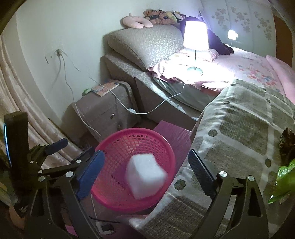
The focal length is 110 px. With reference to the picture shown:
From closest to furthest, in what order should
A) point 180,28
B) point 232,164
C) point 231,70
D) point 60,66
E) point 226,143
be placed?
point 232,164, point 226,143, point 231,70, point 60,66, point 180,28

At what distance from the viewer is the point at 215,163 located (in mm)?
130

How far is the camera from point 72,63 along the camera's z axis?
0.743m

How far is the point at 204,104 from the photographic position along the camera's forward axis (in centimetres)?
60.6

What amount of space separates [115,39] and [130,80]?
42.7cm

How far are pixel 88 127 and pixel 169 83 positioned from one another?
0.641m

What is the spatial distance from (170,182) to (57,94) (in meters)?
1.050

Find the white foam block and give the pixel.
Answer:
(145, 175)

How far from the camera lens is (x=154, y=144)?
284 millimetres

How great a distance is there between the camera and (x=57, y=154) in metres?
0.586

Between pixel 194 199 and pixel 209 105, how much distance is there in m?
0.213

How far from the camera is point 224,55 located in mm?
895

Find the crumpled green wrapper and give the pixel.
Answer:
(283,180)

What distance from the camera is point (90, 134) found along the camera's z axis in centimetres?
109.3

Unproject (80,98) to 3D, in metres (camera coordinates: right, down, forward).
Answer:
(-0.618, -0.216, 0.933)

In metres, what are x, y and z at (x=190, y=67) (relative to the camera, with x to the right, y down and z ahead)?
(0.320, -0.385, 0.717)

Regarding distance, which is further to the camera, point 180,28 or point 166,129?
point 180,28

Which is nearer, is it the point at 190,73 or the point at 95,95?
the point at 190,73

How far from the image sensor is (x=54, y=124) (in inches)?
26.35

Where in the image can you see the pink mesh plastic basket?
(110,141)
